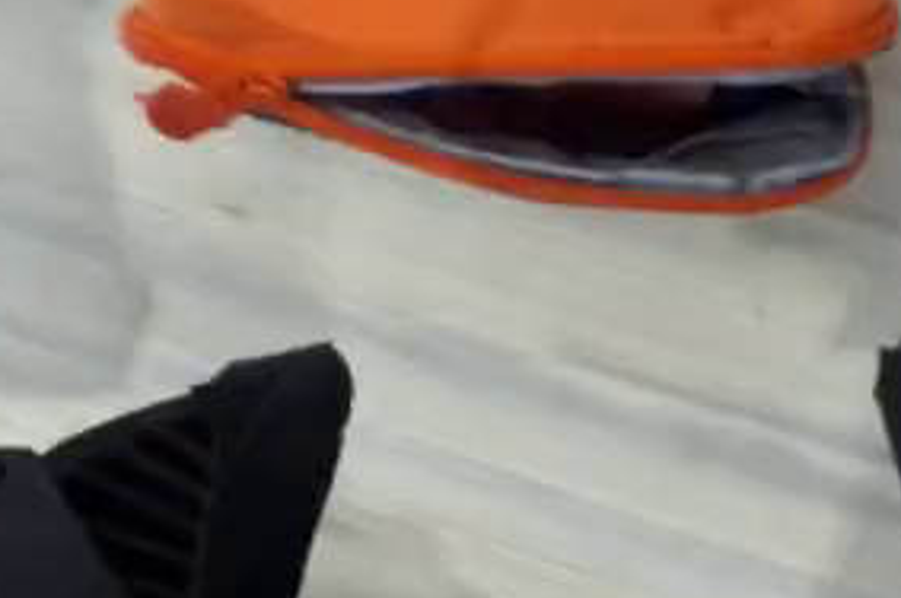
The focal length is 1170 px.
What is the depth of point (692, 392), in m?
0.448
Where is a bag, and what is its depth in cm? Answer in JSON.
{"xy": [526, 17], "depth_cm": 30.9}
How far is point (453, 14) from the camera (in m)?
0.314
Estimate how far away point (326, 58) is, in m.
0.313
